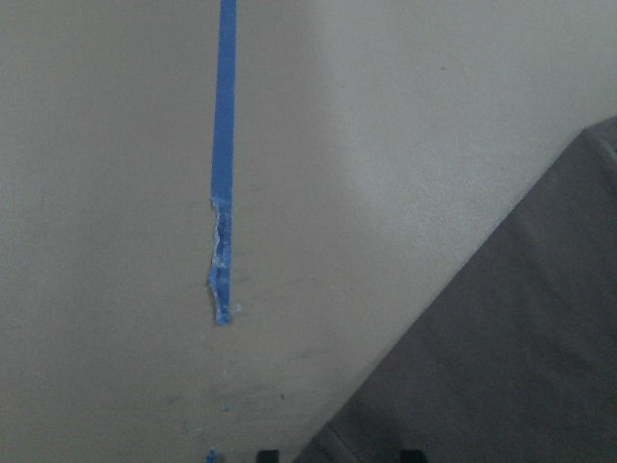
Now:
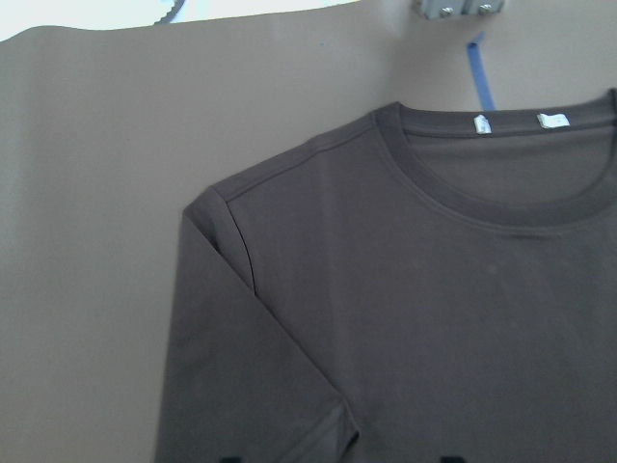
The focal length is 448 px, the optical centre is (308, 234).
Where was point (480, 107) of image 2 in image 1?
out of view
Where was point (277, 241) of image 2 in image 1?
out of view
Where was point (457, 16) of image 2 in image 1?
out of view
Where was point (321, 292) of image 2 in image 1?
out of view
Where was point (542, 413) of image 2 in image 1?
out of view
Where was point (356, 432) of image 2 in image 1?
out of view
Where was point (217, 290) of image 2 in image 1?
out of view
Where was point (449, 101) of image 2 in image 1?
out of view
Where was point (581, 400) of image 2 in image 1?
out of view
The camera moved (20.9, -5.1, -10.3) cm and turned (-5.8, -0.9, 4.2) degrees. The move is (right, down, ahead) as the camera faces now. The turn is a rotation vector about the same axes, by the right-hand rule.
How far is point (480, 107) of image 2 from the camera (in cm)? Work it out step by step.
Match in image 1: out of view, so can't triangulate
Depth: about 35.1 cm
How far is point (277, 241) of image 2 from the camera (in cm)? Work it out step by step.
Match in image 1: out of view, so can't triangulate
Depth: about 31.2 cm
